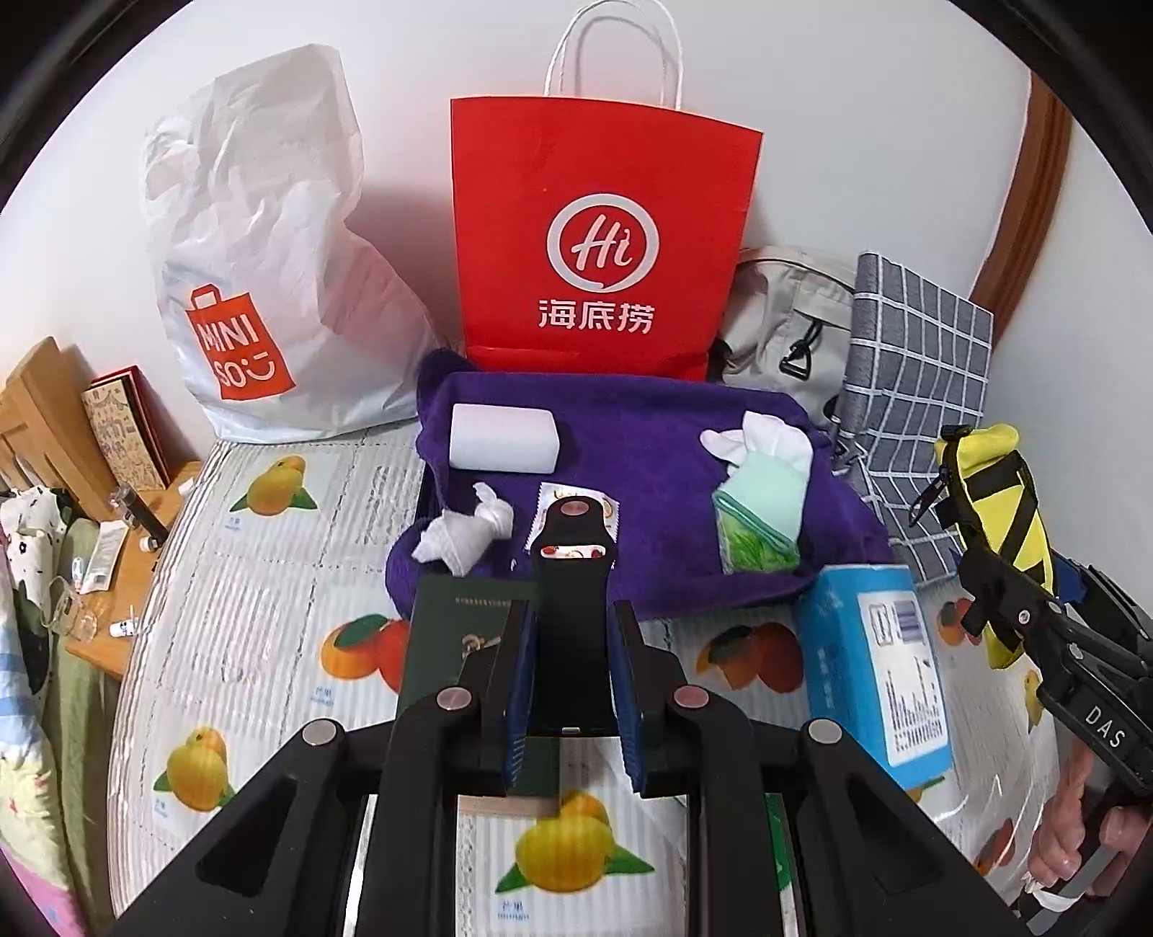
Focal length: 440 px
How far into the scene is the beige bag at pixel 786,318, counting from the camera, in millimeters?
About 367 millimeters
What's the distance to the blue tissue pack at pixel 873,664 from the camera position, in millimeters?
About 209 millimeters
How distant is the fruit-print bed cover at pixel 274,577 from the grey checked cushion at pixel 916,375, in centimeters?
About 58.6 centimeters
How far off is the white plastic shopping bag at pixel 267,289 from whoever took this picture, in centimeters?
About 21.2 centimeters
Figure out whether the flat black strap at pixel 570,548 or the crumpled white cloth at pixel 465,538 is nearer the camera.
The flat black strap
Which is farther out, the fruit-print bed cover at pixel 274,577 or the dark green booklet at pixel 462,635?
The fruit-print bed cover
